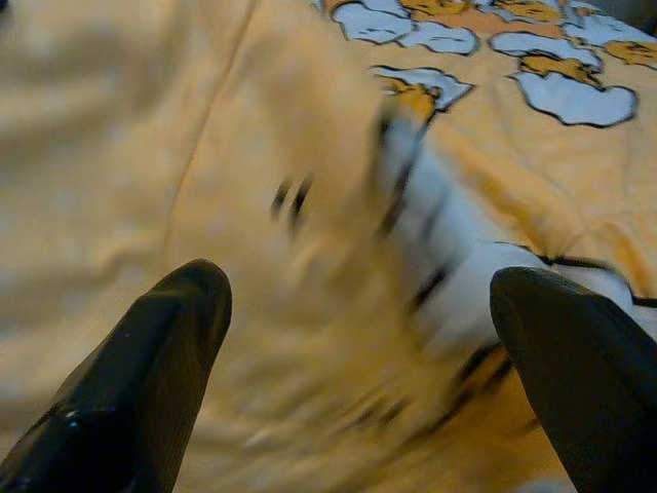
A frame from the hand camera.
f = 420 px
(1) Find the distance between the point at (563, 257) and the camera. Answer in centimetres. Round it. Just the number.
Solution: 22
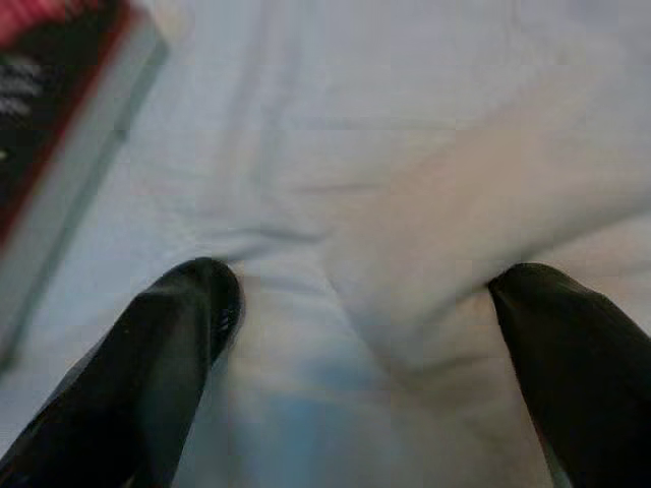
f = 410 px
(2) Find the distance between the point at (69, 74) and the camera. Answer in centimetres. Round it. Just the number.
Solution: 10
